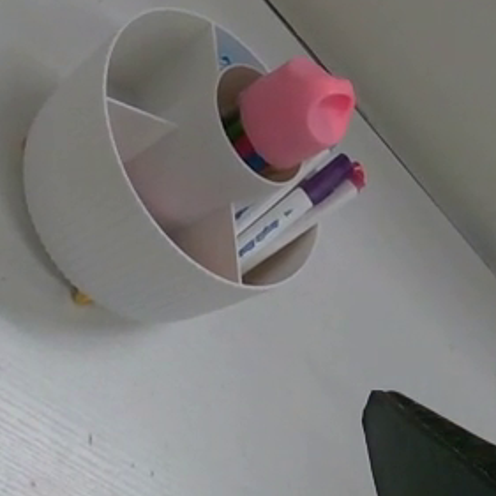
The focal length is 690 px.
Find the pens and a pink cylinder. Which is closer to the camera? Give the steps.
Pens: pixel (297, 209), depth ≈ 36.4 cm
Pink cylinder: pixel (297, 108), depth ≈ 29.1 cm
Compare the depths: 29.1 < 36.4
Closer: pink cylinder
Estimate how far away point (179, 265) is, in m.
0.308
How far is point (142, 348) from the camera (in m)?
0.393
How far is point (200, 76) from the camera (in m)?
0.339
